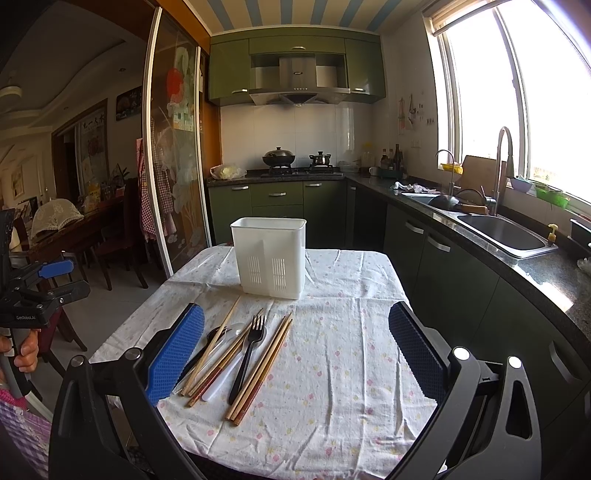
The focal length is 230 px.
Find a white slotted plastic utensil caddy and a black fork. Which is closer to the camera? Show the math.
White slotted plastic utensil caddy: at (269, 247), depth ~ 42.6 cm
Black fork: at (257, 329), depth ~ 37.2 cm
Compare the depths: 37.2 < 42.6
Closer: black fork
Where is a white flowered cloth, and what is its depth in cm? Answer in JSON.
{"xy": [339, 407], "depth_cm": 23.3}
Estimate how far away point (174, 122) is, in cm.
127.5
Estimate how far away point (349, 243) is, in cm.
200.1
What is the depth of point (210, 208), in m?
2.037
